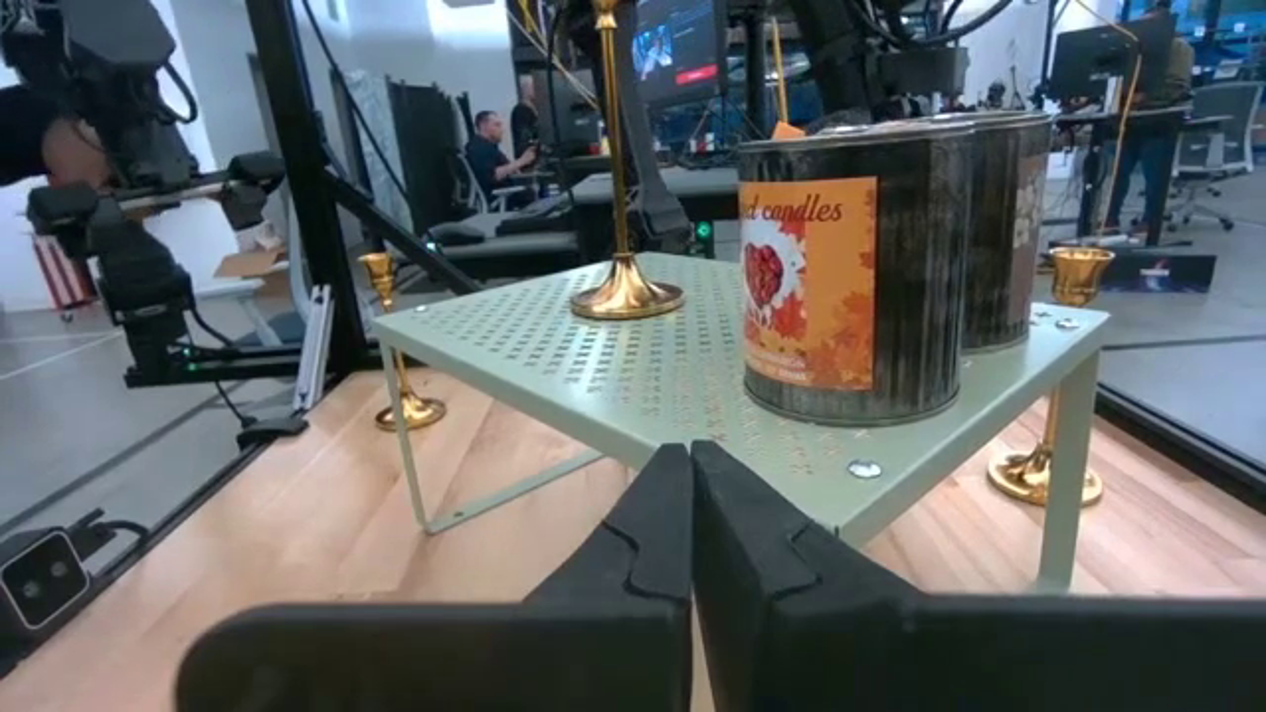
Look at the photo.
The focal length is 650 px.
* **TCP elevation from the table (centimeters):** 20
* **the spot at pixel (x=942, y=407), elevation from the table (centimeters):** 16
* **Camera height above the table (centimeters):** 25
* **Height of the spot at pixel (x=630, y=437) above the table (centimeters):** 15
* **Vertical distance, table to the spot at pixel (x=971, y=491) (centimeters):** 0
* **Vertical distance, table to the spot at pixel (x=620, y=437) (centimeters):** 15
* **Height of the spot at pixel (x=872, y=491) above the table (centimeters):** 16
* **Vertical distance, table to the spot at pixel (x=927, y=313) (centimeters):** 19
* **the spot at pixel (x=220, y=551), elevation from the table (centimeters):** 0
